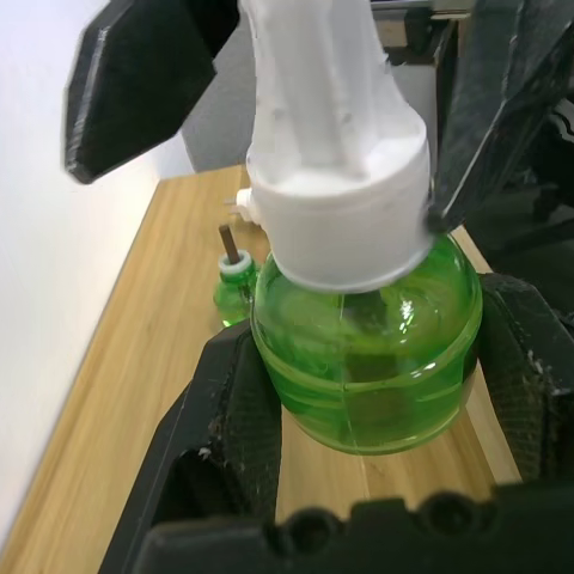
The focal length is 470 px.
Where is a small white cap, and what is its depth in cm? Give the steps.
Pixel: (339, 162)
Endpoints: (250, 147), (426, 141)
Size in pixels = √((426 - 250)² + (147 - 141)²) = 176 px
Physical size ≈ 2.3 cm
Distance = focal length × physical size / size in pixels = 470 × 2.3 / 176 = 6.1 cm
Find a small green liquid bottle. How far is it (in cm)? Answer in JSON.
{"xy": [234, 289], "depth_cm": 29.7}
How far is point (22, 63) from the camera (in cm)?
31.9
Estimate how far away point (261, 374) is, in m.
0.086
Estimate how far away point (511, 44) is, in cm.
6.3
